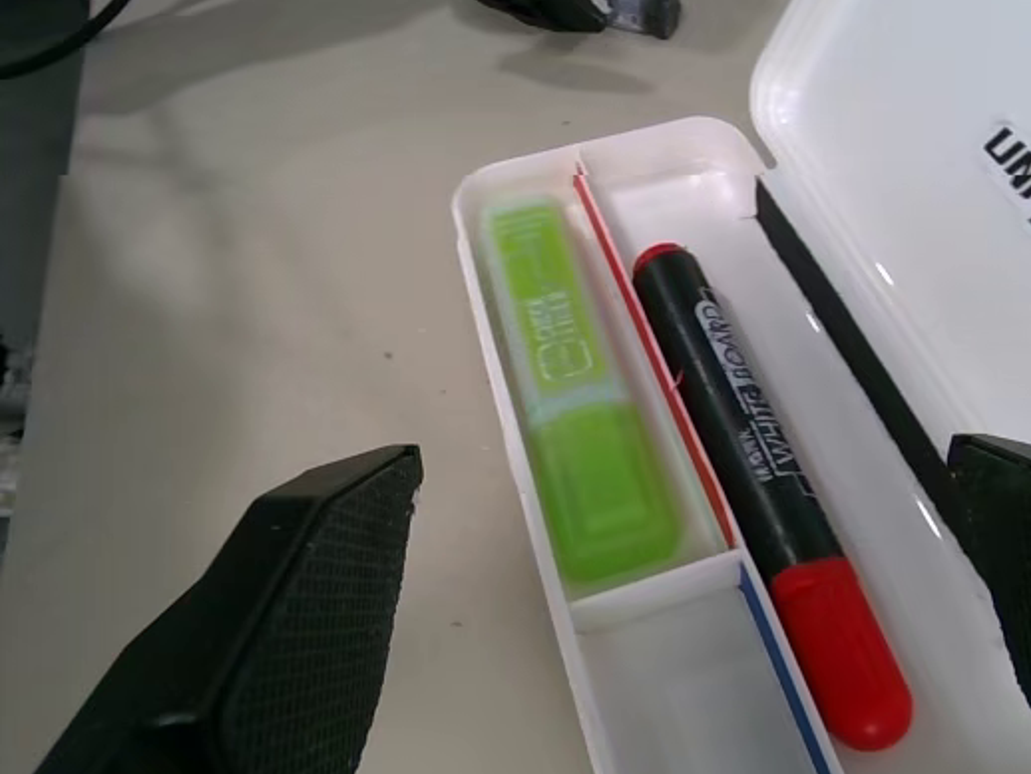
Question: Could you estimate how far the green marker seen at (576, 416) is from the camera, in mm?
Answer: 182mm

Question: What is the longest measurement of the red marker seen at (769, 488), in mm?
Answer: 128mm

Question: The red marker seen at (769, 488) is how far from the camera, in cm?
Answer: 17cm

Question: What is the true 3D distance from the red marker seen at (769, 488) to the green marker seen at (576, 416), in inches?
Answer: 2in

